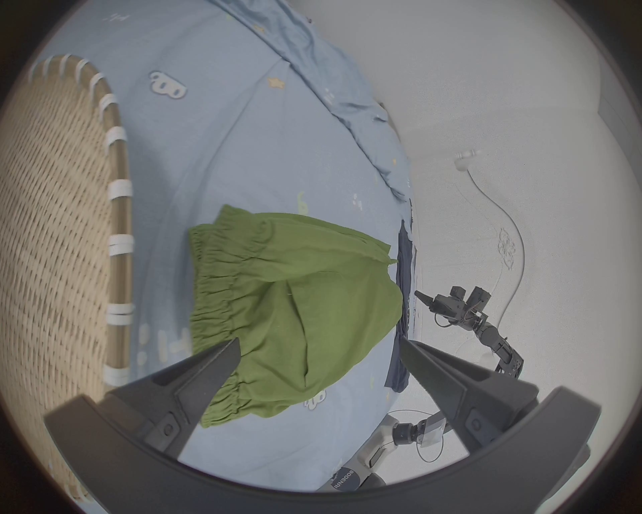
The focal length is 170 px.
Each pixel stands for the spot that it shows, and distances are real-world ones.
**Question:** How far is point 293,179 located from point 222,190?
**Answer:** About 0.114 metres apart.

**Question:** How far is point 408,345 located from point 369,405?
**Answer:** About 0.475 metres apart.

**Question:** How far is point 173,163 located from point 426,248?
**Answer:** About 1.141 metres apart.

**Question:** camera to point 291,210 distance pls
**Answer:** Approximately 0.232 metres.

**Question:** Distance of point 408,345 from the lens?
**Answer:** The depth is 0.084 metres.

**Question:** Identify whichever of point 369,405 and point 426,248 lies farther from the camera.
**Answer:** It would be point 426,248.

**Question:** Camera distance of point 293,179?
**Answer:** Estimated at 0.240 metres.

